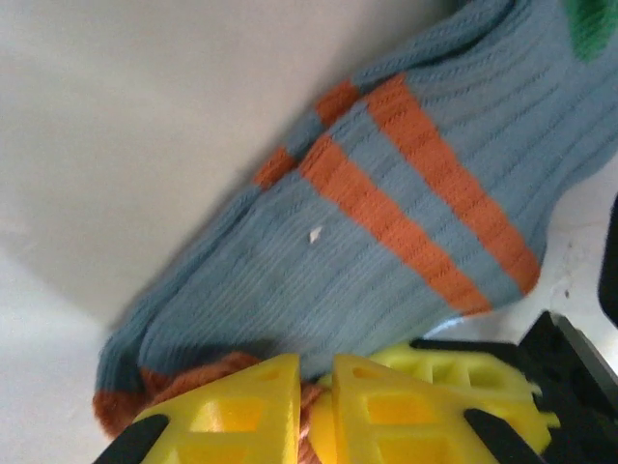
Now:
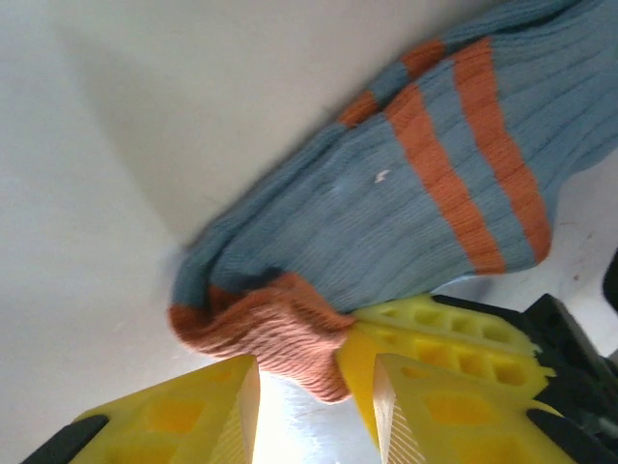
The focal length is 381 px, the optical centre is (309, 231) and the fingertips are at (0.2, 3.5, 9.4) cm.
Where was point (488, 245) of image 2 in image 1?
[463, 284]
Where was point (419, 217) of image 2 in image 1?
[377, 269]
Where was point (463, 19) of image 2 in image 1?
[372, 55]
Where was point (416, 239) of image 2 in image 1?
[381, 292]
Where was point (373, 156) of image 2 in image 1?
[296, 216]
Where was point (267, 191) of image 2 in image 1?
[186, 265]
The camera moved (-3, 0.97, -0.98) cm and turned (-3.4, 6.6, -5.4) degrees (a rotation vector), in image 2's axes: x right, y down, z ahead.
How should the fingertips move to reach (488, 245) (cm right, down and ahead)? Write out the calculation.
Same point in image 1: (463, 284)
Lens distortion: small
Without the rotation = (463, 284) rotated by (3.4, -6.6, 5.4) degrees = (409, 271)
Shift in x = 409 − 488 = -79 px
Pixels from centre = 409 − 309 = 100 px
Depth = (focal length × move right − pixels from centre × move ahead) ÷ shift = (381 × (-3) − 100 × (-0.98)) ÷ (-79) = (-1143 − (-98)) ÷ (-79) = -1045 ÷ (-79) = 13.2 cm
Right of the camera = (x − centre x) × depth ÷ focal length = (488 − 309) × 13.2 ÷ 381 = 6.2 cm
Down from the camera = (y − centre y) × depth ÷ focal length = (245 − 231) × 13.2 ÷ 381 = 0.5 cm
Offset = (right, down, depth) − fingertips = (6.2, 0.5, 13.2) − (0.2, 3.5, 9.4) = (6.0, -3.0, 3.8) cm
Between the fingers? no
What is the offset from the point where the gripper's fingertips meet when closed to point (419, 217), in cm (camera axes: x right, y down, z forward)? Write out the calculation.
Same point in image 1: (377, 269)
Lens distortion: small
Without the rotation = (377, 269) rotated by (3.4, -6.6, 5.4) degrees = (330, 250)
Shift in x = 330 − 419 = -89 px
Pixels from centre = 330 − 309 = 21 px
Depth = (focal length × move right − pixels from centre × move ahead) ÷ shift = (381 × (-3) − 21 × (-0.98)) ÷ (-89) = (-1143 − (-20.58)) ÷ (-89) = -1122.42 ÷ (-89) = 12.6 cm
Right of the camera = (x − centre x) × depth ÷ focal length = (419 − 309) × 12.6 ÷ 381 = 3.6 cm
Down from the camera = (y − centre y) × depth ÷ focal length = (217 − 231) × 12.6 ÷ 381 = -0.5 cm
Offset = (right, down, depth) − fingertips = (3.6, -0.5, 12.6) − (0.2, 3.5, 9.4) = (3.4, -4.0, 3.2) cm
Between the fingers? no
